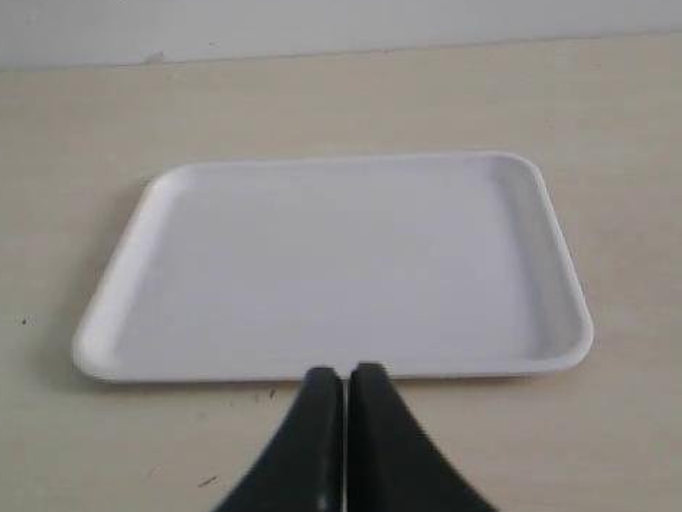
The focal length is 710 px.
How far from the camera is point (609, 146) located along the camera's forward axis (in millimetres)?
486

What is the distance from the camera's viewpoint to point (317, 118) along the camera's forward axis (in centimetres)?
55.2

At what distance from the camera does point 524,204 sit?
435mm

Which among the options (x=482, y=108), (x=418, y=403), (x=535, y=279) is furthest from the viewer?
(x=482, y=108)

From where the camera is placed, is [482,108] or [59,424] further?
[482,108]

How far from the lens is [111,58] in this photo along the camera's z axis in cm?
66.1

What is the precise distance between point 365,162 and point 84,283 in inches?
7.77

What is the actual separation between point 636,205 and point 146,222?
0.997 feet

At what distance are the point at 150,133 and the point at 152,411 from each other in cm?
27.9

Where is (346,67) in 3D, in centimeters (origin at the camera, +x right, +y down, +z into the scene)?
(0.5, -16.7, 62.4)

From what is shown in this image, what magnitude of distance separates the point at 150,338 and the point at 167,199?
0.127m

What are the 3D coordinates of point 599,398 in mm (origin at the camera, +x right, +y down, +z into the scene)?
(117, 64, 326)

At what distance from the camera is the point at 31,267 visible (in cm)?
43.6

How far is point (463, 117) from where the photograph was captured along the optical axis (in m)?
0.534

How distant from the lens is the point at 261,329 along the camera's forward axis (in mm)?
377

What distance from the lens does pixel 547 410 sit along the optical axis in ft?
1.059

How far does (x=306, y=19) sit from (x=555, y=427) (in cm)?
44.0

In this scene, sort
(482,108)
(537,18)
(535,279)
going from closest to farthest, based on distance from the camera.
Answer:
(535,279), (482,108), (537,18)

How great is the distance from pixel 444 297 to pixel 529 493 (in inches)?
4.67

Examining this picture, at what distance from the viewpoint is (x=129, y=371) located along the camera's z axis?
1.166ft

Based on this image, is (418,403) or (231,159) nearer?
(418,403)

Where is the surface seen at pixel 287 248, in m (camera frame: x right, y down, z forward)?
(-0.032, -0.004, 0.428)

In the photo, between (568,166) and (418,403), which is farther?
(568,166)
